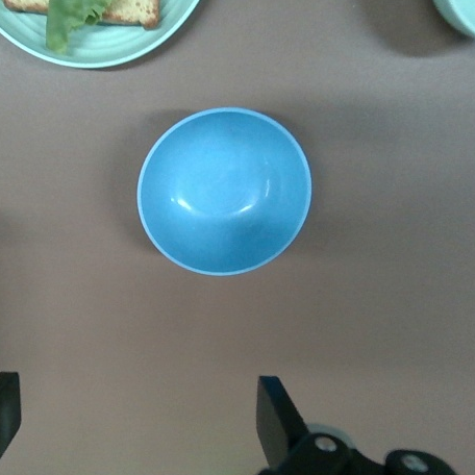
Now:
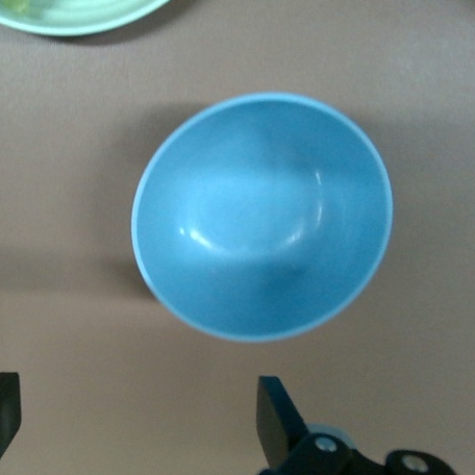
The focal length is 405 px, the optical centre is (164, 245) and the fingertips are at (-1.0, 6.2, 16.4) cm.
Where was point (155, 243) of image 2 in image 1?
[154, 209]
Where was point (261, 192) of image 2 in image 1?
[228, 171]
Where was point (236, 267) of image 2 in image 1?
[211, 223]
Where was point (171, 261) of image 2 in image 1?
[165, 221]
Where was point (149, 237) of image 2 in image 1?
[149, 204]
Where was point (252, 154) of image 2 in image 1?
[221, 145]
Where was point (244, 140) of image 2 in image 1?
[215, 135]
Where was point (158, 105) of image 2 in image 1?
[155, 112]
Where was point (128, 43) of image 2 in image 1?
[133, 69]
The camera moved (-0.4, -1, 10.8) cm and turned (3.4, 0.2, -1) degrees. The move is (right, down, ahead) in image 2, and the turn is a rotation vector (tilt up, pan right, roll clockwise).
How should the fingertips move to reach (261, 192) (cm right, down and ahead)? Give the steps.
Match in image 1: (228, 171)
Lens distortion: small
Without the rotation = (228, 171) rotated by (-3.4, -0.2, 1) degrees = (227, 197)
Disparity in x = 227 − 261 = -34 px
Pixels from centre = 227 − 164 = 63 px
Depth = (focal length × move right − pixels from centre × move ahead) ÷ disparity = (405 × (-0.4) − 63 × 10.8) ÷ (-34) = (-162 − 680.4) ÷ (-34) = -842.4 ÷ (-34) = 24.8 cm
Right of the camera = (x − centre x) × depth ÷ focal length = (261 − 164) × 24.8 ÷ 405 = 5.9 cm
Down from the camera = (y − centre y) × depth ÷ focal length = (192 − 245) × 24.8 ÷ 405 = -3.2 cm
From the fingertips = (right, down, depth) − fingertips = (5.9, -3.2, 24.8) − (-1.0, 6.2, 16.4) = (6.9, -9.4, 8.4) cm
Between the fingers? no
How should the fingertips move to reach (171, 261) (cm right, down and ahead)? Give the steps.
Match in image 1: (165, 221)
Lens distortion: small
Without the rotation = (165, 221) rotated by (-3.4, -0.2, 1) degrees = (164, 245)
Disparity in y = 245 − 261 = -16 px
Pixels from centre = 245 − 245 = 0 px
Depth = (focal length × move down − pixels from centre × move ahead) ÷ disparity = (405 × (-1) − 0 × 10.8) ÷ (-16) = (-405 − 0) ÷ (-16) = -405 ÷ (-16) = 25.3 cm
Right of the camera = (x − centre x) × depth ÷ focal length = (171 − 164) × 25.3 ÷ 405 = 0.4 cm
Down from the camera = (y − centre y) × depth ÷ focal length = (261 − 245) × 25.3 ÷ 405 = 1.0 cm
From the fingertips = (right, down, depth) − fingertips = (0.4, 1.0, 25.3) − (-1.0, 6.2, 16.4) = (1.4, -5.2, 8.9) cm
Between the fingers? no
